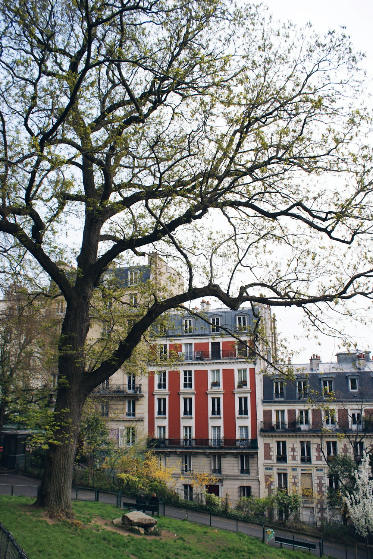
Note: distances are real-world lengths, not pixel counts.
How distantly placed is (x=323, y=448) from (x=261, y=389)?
19.3 ft

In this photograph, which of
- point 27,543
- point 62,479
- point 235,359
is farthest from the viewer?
point 235,359

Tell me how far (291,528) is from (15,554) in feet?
67.9

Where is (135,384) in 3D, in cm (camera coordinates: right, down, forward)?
(-414, 847, 3694)

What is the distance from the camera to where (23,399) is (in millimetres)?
23734

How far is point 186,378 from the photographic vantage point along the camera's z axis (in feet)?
120

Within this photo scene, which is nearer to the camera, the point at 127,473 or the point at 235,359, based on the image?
the point at 127,473

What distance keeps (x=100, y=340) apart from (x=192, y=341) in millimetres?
22548

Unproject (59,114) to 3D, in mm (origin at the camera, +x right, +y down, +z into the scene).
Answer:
(-3420, -4455, 12328)

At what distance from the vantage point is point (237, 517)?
938 inches

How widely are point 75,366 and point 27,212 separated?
4.38m

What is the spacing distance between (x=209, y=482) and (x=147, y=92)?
90.0 ft

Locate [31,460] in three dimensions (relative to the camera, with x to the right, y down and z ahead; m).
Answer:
(-10.56, 12.33, 31.11)

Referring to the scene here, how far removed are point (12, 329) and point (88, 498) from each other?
439 inches

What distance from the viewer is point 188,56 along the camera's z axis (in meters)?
13.2

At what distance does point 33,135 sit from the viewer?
11836mm

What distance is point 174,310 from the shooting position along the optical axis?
15.2 metres

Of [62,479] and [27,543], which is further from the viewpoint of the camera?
[62,479]

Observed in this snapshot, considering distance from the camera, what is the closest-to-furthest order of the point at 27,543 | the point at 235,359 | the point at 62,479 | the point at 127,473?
the point at 27,543, the point at 62,479, the point at 127,473, the point at 235,359

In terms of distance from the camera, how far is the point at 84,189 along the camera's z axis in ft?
47.9

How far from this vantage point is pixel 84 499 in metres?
20.2

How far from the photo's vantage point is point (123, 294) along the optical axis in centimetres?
1484

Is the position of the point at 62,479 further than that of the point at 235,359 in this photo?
No
